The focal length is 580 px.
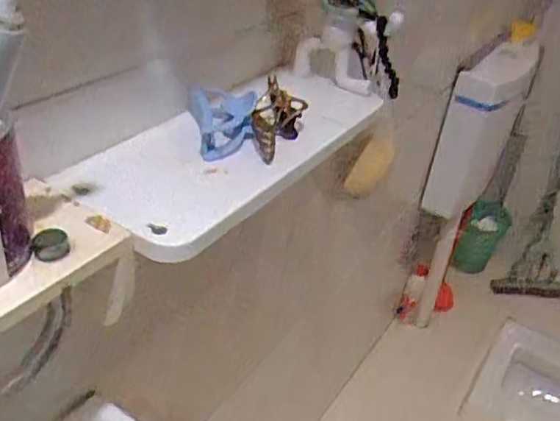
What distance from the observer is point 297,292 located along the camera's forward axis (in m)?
1.561

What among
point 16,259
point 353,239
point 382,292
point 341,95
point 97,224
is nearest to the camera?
point 16,259

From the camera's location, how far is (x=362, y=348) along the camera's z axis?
6.243 ft

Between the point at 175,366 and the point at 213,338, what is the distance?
116 mm

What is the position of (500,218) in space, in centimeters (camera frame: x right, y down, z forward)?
(71.5, 2.5, 188.0)

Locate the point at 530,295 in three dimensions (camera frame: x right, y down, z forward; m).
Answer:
(0.878, 0.298, 2.031)

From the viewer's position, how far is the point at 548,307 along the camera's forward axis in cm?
204.7

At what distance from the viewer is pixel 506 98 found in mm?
1359

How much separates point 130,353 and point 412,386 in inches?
41.53

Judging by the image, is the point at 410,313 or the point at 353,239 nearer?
the point at 353,239

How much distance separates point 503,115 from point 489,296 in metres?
0.771

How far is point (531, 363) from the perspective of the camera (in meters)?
1.811

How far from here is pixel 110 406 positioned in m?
0.572

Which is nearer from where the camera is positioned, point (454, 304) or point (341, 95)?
point (341, 95)

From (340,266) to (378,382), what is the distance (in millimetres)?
476

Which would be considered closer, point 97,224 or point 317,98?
point 97,224

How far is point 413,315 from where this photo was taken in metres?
1.842

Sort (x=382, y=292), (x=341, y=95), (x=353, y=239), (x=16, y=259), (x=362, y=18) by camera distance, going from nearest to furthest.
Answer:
(x=16, y=259), (x=362, y=18), (x=341, y=95), (x=353, y=239), (x=382, y=292)

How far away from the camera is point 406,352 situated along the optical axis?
1858 millimetres

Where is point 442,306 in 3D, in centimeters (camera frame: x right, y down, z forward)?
(55.1, 32.6, 196.7)

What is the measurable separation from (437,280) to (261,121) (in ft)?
5.048

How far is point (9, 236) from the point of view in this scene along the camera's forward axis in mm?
320

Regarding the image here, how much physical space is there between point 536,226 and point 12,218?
1.968 metres
